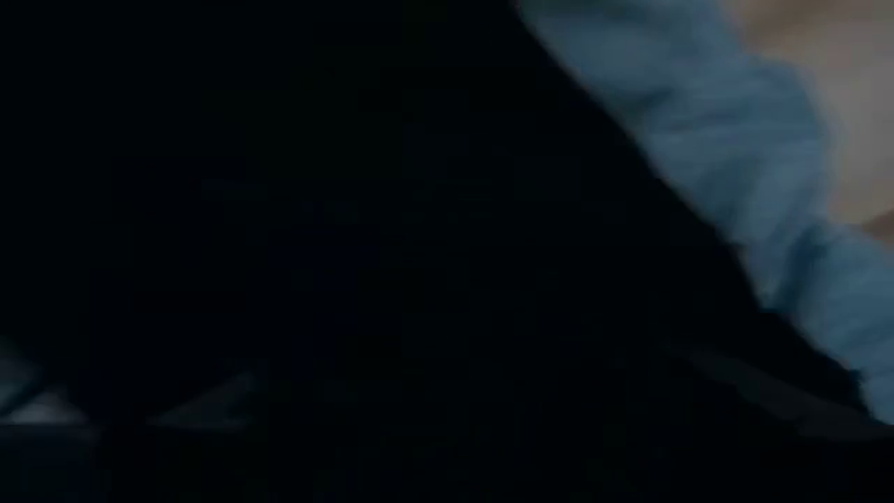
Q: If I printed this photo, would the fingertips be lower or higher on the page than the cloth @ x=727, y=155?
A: lower
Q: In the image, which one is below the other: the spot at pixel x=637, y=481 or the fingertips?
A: the spot at pixel x=637, y=481
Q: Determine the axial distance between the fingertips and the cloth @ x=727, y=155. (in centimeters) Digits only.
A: 6
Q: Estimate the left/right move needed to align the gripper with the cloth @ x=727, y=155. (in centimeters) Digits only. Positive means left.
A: -8
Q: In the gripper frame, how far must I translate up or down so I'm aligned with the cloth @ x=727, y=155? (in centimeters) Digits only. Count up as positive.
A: +3
